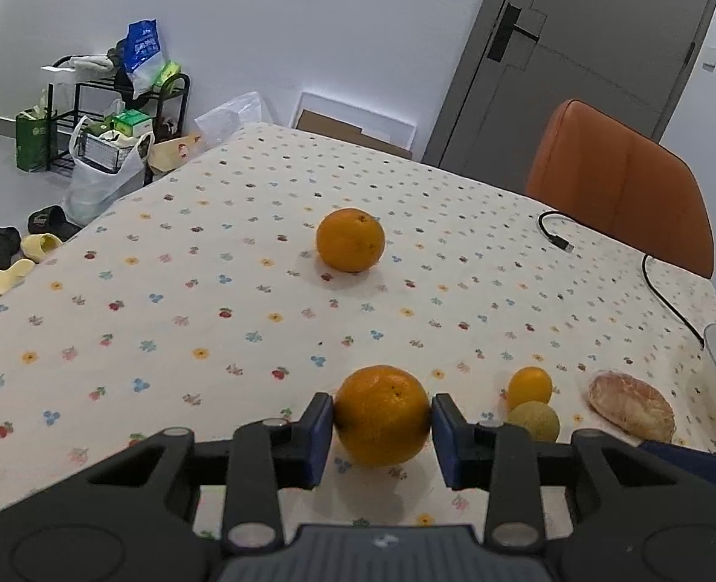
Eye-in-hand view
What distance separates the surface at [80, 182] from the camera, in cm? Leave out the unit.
137.4

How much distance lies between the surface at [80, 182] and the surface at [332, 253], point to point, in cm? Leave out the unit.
153.1

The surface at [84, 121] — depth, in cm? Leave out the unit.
134.6

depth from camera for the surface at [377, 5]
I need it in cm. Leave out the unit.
139.4

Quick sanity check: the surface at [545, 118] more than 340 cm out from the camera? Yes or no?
no

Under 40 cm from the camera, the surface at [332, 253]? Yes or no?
yes

